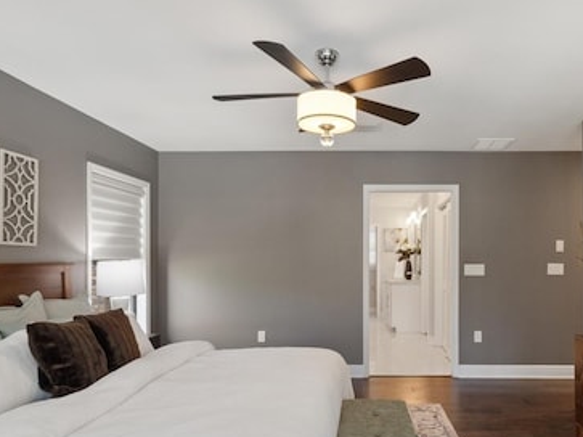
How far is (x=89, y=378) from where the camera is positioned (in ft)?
7.44

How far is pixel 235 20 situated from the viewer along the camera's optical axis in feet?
7.82

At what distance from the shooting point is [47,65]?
312 cm

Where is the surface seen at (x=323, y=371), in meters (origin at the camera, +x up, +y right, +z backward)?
(-0.90, 0.20, -2.53)

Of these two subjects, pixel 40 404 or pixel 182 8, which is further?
pixel 182 8

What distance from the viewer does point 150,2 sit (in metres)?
2.31

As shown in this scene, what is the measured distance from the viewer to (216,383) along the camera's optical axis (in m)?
2.34

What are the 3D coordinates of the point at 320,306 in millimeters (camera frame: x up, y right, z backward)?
(-988, 344, -4913)

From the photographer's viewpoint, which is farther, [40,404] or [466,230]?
[466,230]

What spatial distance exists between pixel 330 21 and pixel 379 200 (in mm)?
6951

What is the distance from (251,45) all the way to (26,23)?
1.10 metres

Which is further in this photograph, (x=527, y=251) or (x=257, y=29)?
(x=527, y=251)

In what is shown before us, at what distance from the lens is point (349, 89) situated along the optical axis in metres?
2.38

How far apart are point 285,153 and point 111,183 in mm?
1743

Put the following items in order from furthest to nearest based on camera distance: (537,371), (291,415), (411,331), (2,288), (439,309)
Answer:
(411,331)
(439,309)
(537,371)
(2,288)
(291,415)

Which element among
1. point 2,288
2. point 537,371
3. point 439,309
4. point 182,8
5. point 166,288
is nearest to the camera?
point 182,8

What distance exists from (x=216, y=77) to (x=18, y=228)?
1.62 m

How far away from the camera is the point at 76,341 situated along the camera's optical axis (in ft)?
7.61

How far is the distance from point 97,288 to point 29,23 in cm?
190

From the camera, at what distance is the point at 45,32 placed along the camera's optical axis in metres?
2.70

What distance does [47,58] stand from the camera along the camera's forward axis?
3.02 meters

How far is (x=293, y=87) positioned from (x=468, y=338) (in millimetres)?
3241

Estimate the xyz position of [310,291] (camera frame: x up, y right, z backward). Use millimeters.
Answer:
(-830, 239, -4955)
